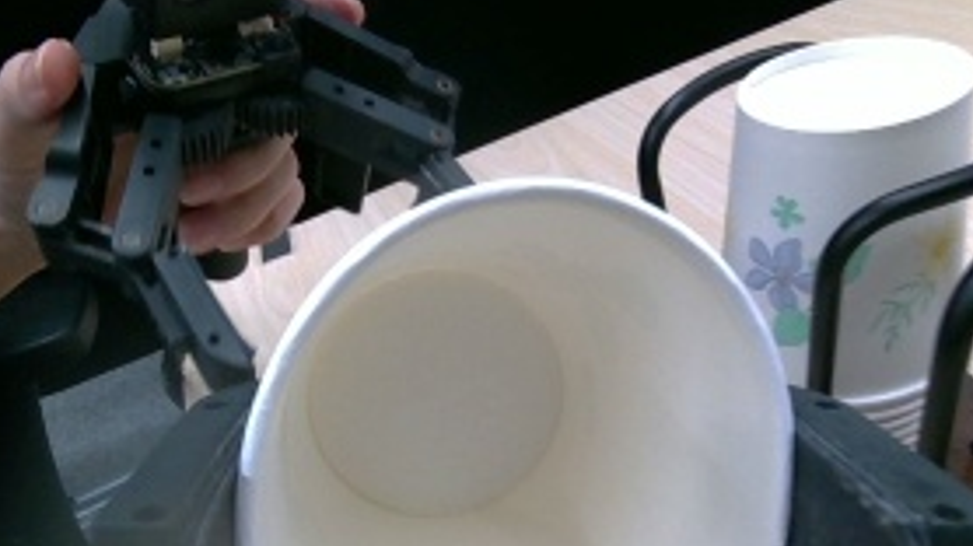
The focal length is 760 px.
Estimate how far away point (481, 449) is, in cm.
14.3
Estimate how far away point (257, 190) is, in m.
0.258
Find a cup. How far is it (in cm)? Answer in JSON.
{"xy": [512, 491], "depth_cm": 14.7}
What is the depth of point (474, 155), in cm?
53.1
